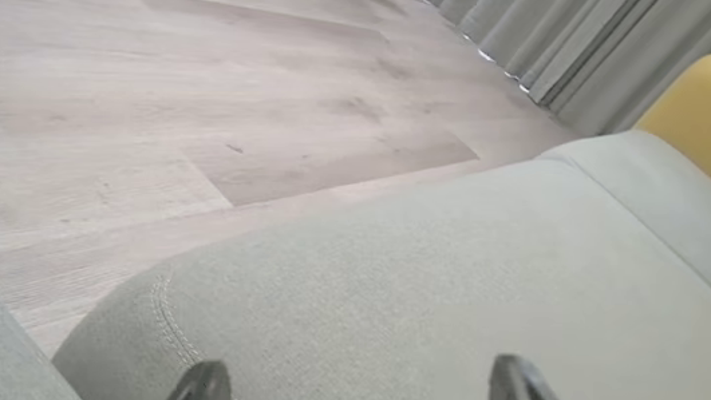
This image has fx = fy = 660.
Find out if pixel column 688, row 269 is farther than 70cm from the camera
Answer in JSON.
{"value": true}
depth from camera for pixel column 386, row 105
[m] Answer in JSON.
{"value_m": 2.133}
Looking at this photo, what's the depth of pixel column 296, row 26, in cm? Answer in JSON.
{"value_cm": 220.9}
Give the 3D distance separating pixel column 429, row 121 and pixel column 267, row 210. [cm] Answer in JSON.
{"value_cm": 108.9}
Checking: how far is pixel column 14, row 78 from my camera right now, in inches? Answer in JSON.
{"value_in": 45.6}
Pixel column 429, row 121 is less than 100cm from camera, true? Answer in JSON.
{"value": false}
